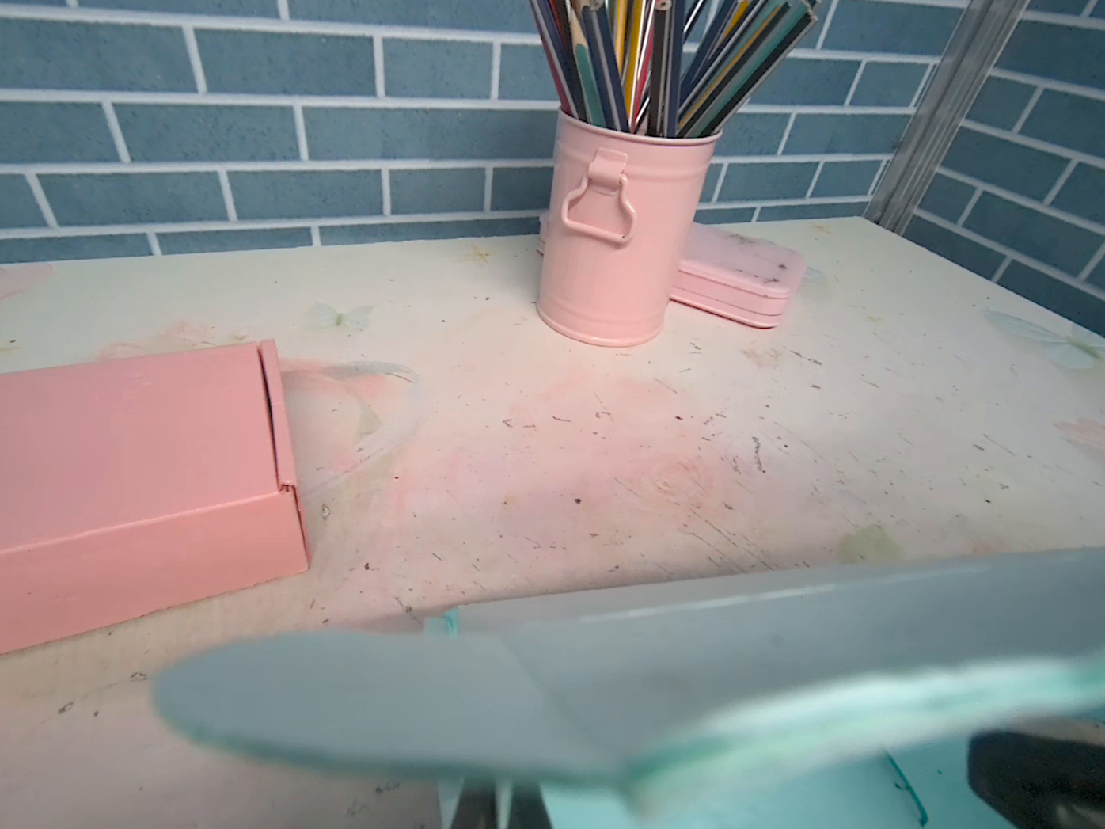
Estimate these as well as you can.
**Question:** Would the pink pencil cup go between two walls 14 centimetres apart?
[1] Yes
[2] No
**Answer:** [1]

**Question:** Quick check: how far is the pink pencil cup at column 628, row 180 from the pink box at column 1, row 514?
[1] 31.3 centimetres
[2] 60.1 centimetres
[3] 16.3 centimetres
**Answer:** [1]

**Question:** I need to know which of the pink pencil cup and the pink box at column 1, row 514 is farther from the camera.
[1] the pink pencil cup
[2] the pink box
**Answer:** [1]

